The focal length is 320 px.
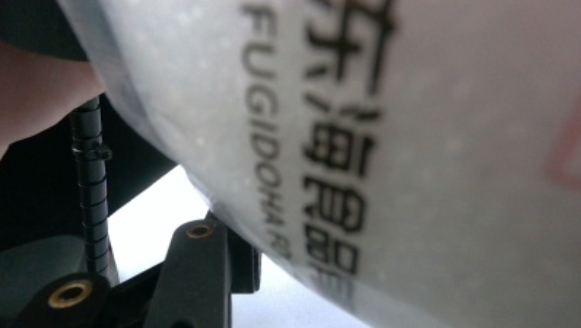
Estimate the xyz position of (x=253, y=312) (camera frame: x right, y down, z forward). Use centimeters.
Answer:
(-2.6, 10.4, 22.1)

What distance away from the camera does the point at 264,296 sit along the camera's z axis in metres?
0.226

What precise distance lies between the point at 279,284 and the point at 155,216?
175 mm

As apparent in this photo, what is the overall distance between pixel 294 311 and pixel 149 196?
233 millimetres

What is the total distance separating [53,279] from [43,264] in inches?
0.79

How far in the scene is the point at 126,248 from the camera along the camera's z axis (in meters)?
0.317

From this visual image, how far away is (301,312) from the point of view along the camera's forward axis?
20.8 centimetres

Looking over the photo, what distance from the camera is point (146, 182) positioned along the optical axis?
0.379m

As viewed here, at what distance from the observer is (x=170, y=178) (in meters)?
0.373

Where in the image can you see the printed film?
(383, 156)

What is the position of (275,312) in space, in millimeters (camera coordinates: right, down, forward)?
(-11, 101, 215)

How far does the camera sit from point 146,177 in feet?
1.239

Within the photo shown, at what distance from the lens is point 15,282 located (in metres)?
0.203

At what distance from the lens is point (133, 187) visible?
37.1cm
